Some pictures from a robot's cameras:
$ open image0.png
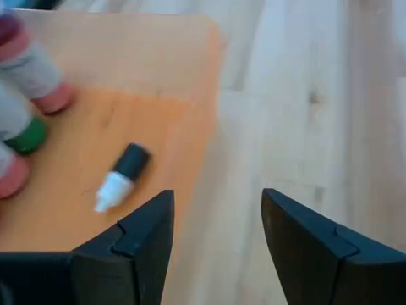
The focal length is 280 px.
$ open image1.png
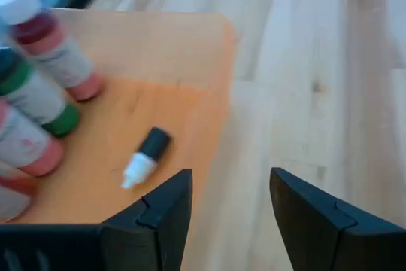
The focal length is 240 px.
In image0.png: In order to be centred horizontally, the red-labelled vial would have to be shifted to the right.
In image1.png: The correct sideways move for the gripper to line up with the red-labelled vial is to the left.
